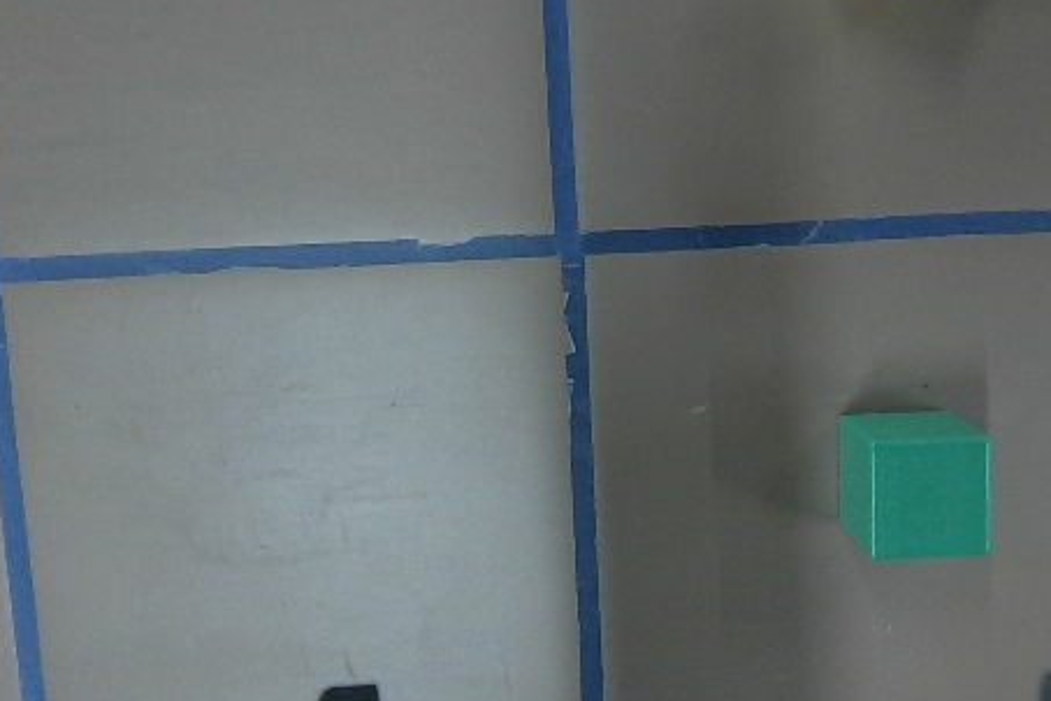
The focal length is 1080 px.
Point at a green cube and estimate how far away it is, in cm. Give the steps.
Location: (915, 470)
Opposite edges: (841, 485), (989, 485)
Size in pixels = 989 - 841 = 148 px
True size: about 6.0 cm
Distance from the camera = focal length * true size / size in pixels = 1080 * 6.0 / 148 = 43.8 cm
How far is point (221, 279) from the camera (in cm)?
44.2
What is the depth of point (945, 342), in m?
0.464
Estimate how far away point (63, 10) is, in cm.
42.5
